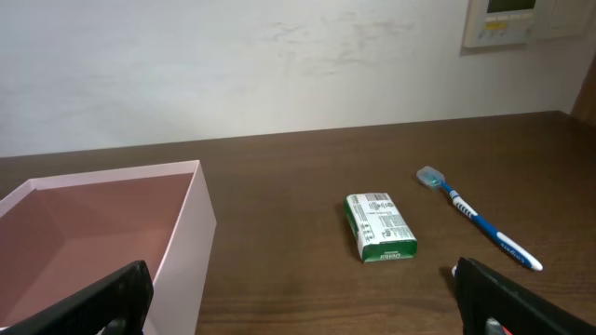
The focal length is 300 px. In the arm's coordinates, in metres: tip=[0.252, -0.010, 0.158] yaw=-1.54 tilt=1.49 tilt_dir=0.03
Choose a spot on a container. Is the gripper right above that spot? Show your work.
Container: at (196, 242)
Spot straight below the gripper: below the image
Error right in the image ≈ -0.107 m
Error up in the image ≈ 0.153 m
Image right, in the arm's axes = (cos(yaw), sin(yaw)) = (cos(-1.54), sin(-1.54)) = (0.031, -1.000)
Image up, in the arm's axes = (-sin(yaw), cos(yaw)) = (1.000, 0.031)
Move = error right × image right + error up × image up = -0.107 × (0.031, -1.000) + 0.153 × (1.000, 0.031) = (0.150, 0.112) m
Goal = tip + move = (0.252, -0.010) + (0.150, 0.112) = (0.402, 0.102) m
Length of the move = √(0.150² + 0.112²) = 0.187 m
Lined up (within 0.02 m)? 0.187 ≥ 0.02, so no
